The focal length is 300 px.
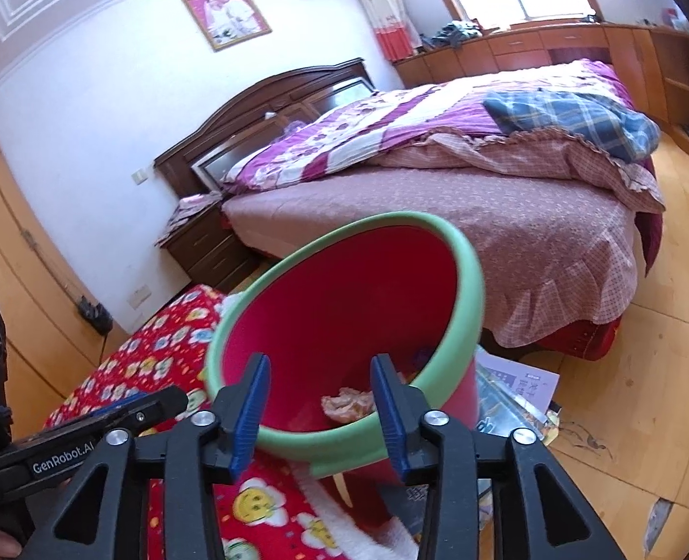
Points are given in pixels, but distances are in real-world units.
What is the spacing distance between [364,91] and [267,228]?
1953 millimetres

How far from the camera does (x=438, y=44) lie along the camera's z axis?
213.4 cm

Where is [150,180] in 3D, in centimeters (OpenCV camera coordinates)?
(-128.6, -67.6, 164.0)

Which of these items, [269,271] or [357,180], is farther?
[357,180]

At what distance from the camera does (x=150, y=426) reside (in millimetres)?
123

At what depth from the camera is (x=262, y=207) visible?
1233mm

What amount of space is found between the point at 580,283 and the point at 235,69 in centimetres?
244.9

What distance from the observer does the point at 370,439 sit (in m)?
0.152

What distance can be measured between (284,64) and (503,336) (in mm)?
2516

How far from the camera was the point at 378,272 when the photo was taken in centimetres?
34.1

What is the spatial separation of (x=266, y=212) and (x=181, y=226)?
74.9 centimetres

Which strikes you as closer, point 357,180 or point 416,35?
point 357,180

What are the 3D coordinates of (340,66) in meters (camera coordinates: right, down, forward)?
(0.002, -1.948, 2.251)

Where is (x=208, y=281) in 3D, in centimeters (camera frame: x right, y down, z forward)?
(-82.6, 0.8, 170.3)

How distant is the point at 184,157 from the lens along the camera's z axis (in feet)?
5.652

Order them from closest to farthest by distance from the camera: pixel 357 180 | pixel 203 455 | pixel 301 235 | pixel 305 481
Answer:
pixel 203 455 < pixel 305 481 < pixel 357 180 < pixel 301 235

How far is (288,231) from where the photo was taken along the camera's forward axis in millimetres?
1110

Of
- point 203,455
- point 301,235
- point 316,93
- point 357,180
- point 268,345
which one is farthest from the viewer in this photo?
point 316,93

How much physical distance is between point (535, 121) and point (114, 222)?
7.144 ft

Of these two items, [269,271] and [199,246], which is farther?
[199,246]

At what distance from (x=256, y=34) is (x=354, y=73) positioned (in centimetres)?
98.6

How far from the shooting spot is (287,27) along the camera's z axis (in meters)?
1.898

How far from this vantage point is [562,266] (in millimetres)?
380
